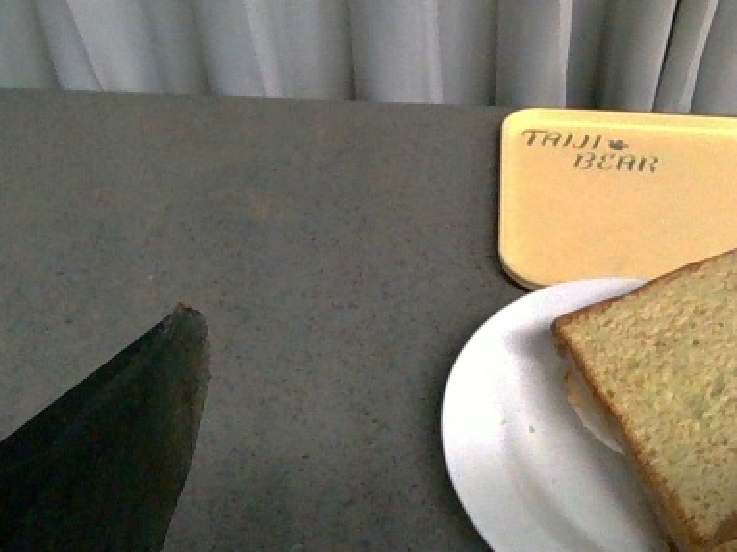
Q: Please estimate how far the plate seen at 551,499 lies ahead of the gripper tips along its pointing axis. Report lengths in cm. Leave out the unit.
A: 15.1
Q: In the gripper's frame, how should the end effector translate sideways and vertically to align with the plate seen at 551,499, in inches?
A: right 1.6 and down 9.2
